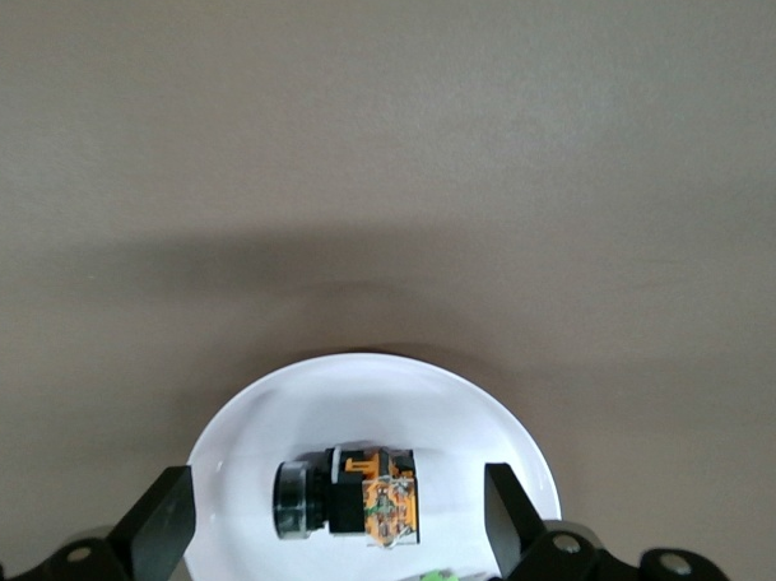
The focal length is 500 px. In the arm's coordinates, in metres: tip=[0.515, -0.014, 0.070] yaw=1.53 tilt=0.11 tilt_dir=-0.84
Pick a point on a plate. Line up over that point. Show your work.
Plate: pixel (315, 405)
Where the gripper would land: (358, 388)
Error right in the image ≈ -0.022 m
Error up in the image ≈ -0.010 m
Image right, in the arm's axes = (cos(yaw), sin(yaw)) = (cos(1.53), sin(1.53)) = (0.041, 0.999)
Image up, in the arm's axes = (-sin(yaw), cos(yaw)) = (-0.999, 0.041)
Move = error right × image right + error up × image up = -0.022 × (0.041, 0.999) + (-0.010) × (-0.999, 0.041) = (0.009, -0.022) m
Target = tip + move = (0.515, -0.014) + (0.009, -0.022) = (0.524, -0.036) m
Length of the move = √(0.009² + (-0.022)²) = 0.024 m
Already lined up (within 0.02 m)? 0.024 ≥ 0.02, so no
